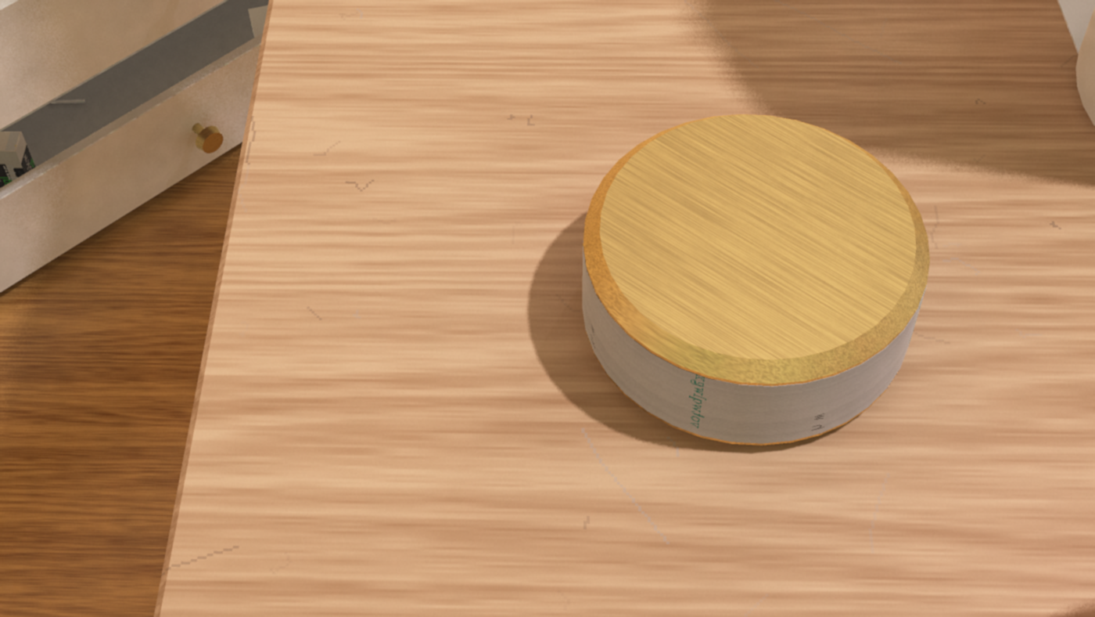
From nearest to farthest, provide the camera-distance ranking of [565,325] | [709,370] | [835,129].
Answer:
[709,370] < [565,325] < [835,129]

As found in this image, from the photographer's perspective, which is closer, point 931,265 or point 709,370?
point 709,370

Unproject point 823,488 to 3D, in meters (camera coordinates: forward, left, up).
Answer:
(0.381, -0.067, -0.044)

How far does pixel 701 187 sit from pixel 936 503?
96 millimetres

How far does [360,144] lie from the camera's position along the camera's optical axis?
45.0 centimetres

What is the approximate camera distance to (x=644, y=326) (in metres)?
0.369

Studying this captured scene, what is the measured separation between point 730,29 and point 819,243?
11.7 centimetres

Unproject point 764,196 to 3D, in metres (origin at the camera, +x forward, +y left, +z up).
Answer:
(0.391, -0.054, 0.028)

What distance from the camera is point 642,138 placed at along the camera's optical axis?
0.450 meters

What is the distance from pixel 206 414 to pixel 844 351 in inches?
6.25

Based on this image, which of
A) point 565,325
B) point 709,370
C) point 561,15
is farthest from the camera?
point 561,15

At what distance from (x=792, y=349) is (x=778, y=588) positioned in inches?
2.19

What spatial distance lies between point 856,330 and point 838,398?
18 millimetres

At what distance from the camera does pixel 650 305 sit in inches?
14.61

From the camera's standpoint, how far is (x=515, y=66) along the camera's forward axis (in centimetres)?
46.8

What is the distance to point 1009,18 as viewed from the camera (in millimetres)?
478

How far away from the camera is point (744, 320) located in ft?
1.208

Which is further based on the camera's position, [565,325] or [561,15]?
[561,15]

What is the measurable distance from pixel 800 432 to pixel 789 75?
0.424 ft

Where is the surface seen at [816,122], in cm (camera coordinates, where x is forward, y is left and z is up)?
(45.3, -7.8, 5.4)

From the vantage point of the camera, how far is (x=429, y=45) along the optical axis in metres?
0.474

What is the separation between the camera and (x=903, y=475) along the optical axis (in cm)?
38.3

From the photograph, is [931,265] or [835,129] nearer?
[931,265]
